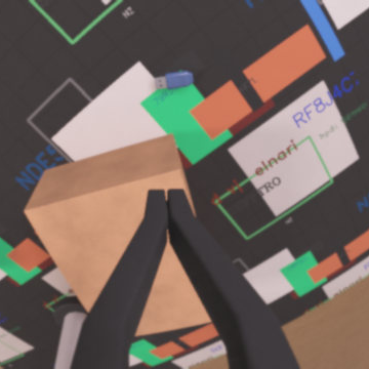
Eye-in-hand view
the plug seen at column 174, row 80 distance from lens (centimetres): 32.9
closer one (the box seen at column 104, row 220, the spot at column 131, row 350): box seen at column 104, row 220
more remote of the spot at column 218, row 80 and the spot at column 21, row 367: spot at column 21, row 367
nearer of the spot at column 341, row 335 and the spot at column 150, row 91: spot at column 150, row 91
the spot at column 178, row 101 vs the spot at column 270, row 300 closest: spot at column 178, row 101
